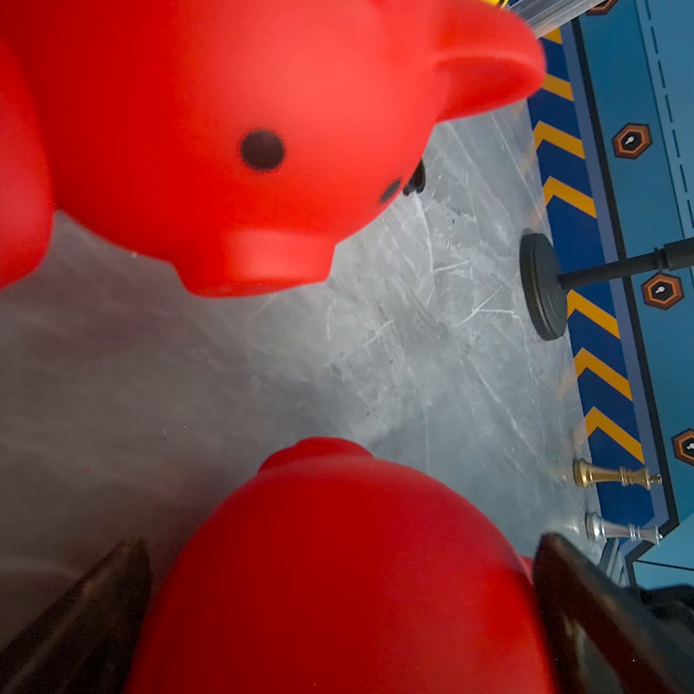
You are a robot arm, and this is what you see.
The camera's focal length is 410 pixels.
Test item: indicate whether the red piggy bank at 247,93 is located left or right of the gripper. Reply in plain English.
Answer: To bring the tool in line with the red piggy bank at 247,93, nudge it left.
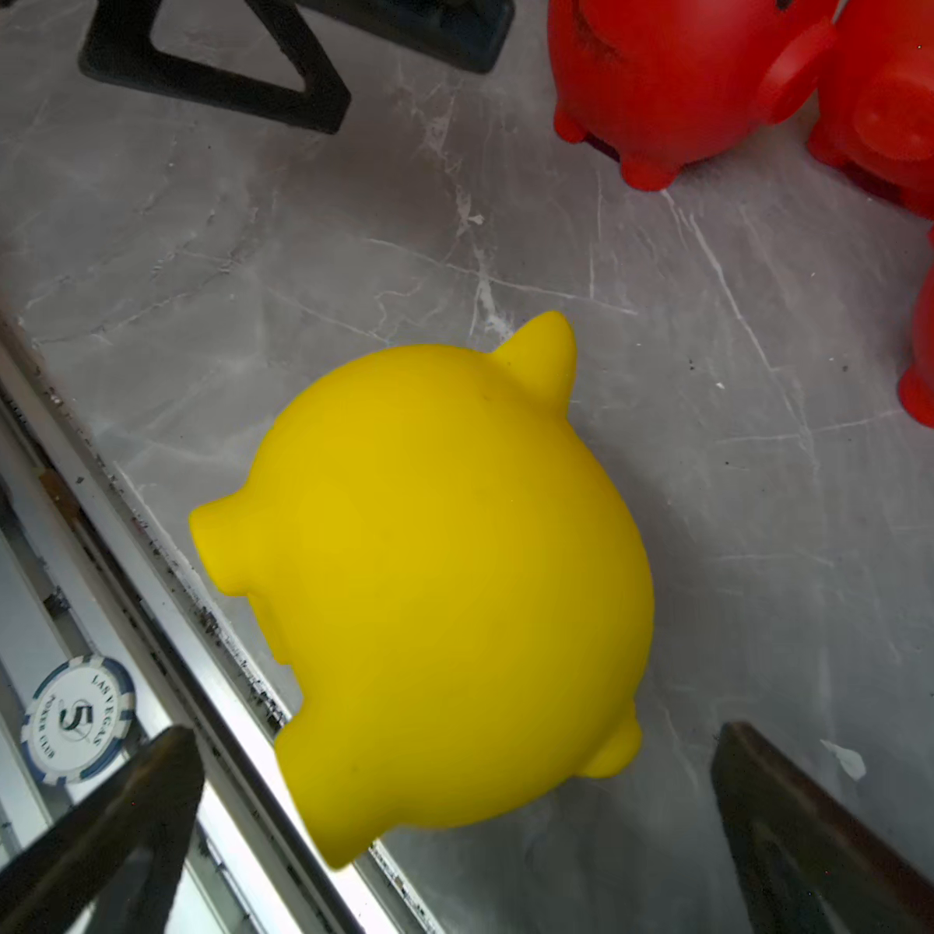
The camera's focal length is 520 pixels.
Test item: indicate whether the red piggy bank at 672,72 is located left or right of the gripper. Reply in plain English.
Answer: To bring the tool in line with the red piggy bank at 672,72, nudge it right.
